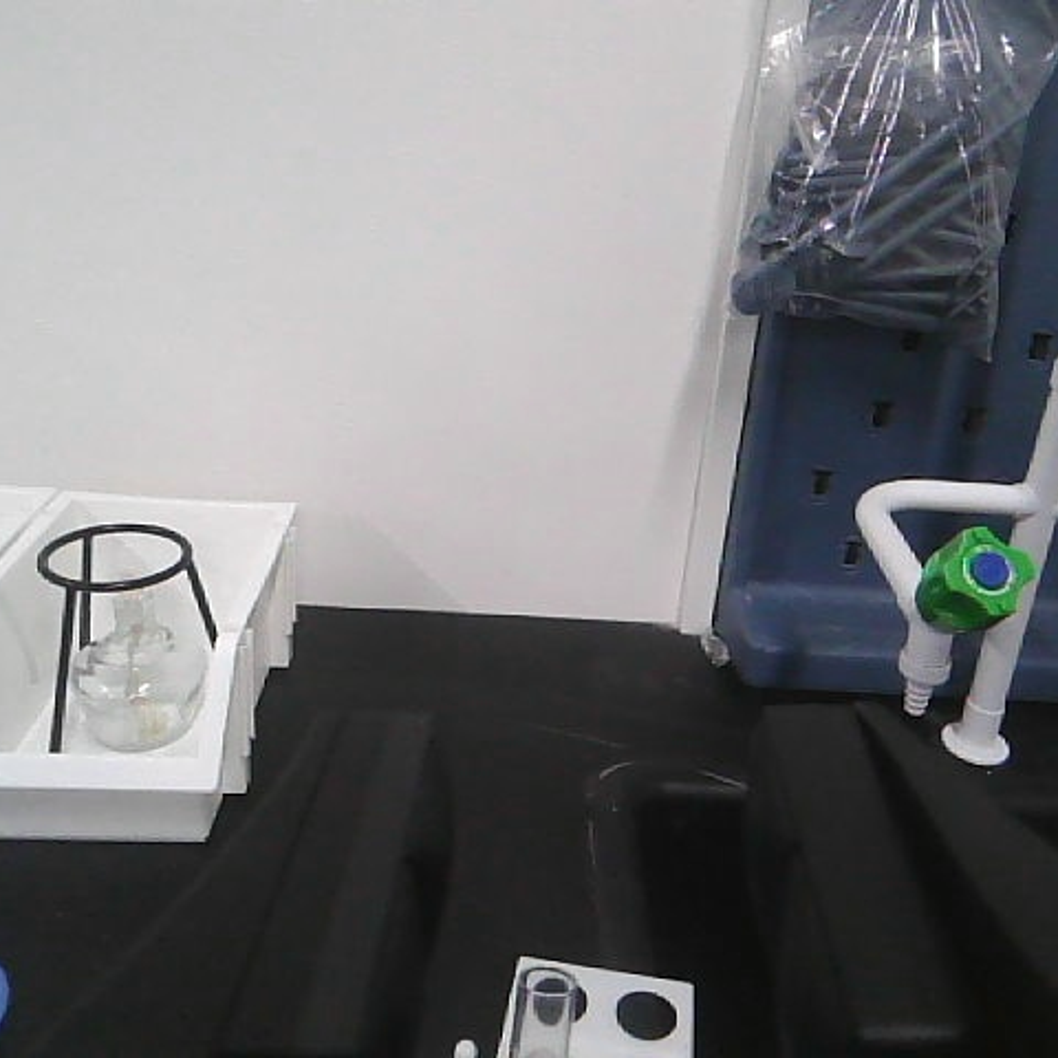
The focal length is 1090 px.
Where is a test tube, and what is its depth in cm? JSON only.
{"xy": [543, 1015], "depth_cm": 40.7}
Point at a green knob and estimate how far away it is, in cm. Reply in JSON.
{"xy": [975, 578], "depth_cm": 47.9}
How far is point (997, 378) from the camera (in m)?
0.776
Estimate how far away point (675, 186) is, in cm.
74.2
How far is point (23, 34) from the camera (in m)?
0.681
